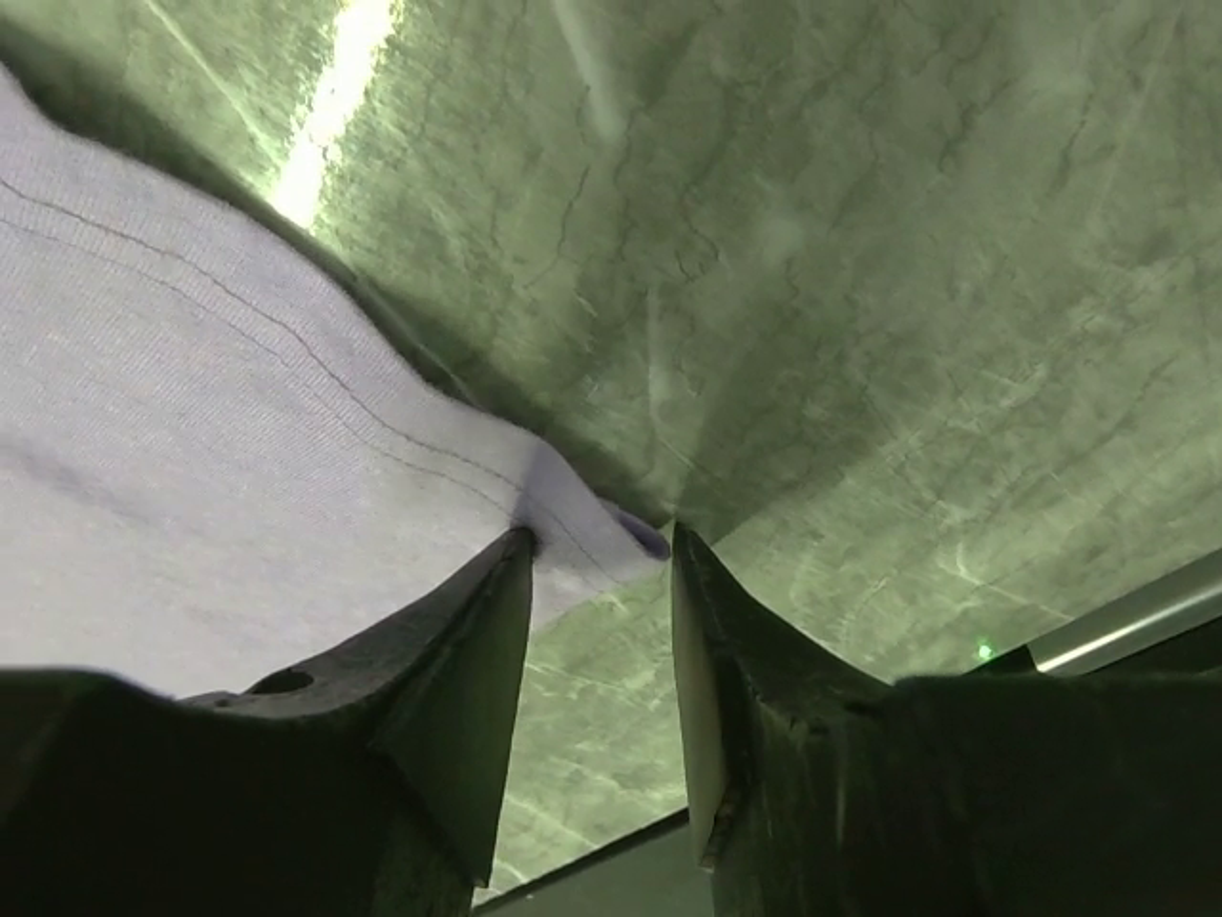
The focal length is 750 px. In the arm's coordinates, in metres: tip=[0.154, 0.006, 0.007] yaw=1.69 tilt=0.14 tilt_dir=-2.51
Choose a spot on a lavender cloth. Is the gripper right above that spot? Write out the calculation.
Lavender cloth: at (235, 482)
Where the gripper would land: (599, 547)
Error right in the image ≈ -0.069 m
Error up in the image ≈ 0.016 m
Image right, in the arm's axes = (cos(yaw), sin(yaw)) = (cos(1.69), sin(1.69)) = (-0.119, 0.993)
Image up, in the arm's axes = (-sin(yaw), cos(yaw)) = (-0.993, -0.119)
Move = error right × image right + error up × image up = -0.069 × (-0.119, 0.993) + 0.016 × (-0.993, -0.119) = (-0.008, -0.070) m
Target = tip + move = (0.154, 0.006) + (-0.008, -0.070) = (0.146, -0.064) m
Distance to move = √((-0.008)² + (-0.070)²) = 0.070 m
Lined up (within 0.02 m)? 0.070 ≥ 0.02, so no
